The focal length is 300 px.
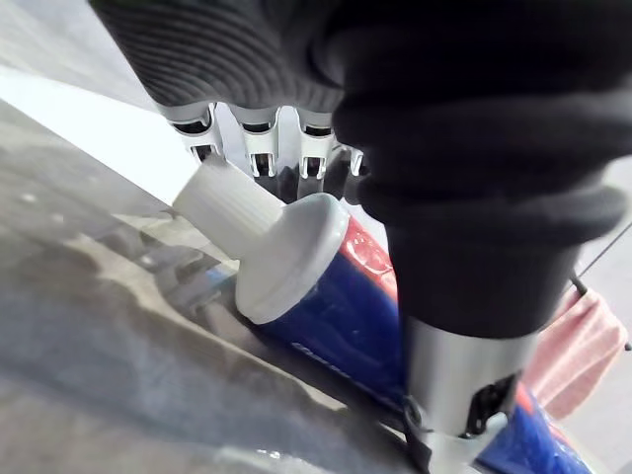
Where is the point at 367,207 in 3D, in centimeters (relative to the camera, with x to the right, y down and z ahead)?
(1.0, -0.8, 6.8)

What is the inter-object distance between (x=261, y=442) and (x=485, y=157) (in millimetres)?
94

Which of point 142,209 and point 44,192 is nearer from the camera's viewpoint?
point 44,192

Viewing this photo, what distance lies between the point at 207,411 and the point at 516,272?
9.1 cm

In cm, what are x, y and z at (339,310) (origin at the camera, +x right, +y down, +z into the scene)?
(0.5, 2.3, 10.4)

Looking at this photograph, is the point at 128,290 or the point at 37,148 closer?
the point at 128,290

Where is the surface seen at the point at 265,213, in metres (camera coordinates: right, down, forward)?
(-0.020, -0.010, 0.101)

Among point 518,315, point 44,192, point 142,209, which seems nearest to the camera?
point 518,315

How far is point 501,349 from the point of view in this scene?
8.4 cm

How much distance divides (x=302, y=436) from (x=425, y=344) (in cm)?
5.1

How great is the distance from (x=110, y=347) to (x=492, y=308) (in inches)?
3.80

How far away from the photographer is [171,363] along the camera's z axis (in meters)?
0.089

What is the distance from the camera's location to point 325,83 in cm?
6.2

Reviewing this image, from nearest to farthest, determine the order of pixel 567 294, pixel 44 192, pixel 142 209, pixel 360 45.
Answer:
1. pixel 360 45
2. pixel 44 192
3. pixel 142 209
4. pixel 567 294

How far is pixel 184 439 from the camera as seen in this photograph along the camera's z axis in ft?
0.240

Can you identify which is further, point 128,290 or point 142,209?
point 142,209

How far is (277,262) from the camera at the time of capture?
0.098m

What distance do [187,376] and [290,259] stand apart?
0.156ft

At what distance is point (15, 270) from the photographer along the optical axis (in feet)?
0.257

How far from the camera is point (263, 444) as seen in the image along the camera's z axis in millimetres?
87

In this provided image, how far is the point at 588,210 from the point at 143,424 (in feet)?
0.352

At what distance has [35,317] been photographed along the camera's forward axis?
65 mm

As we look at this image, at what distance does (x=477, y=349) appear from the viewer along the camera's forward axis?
8.4cm
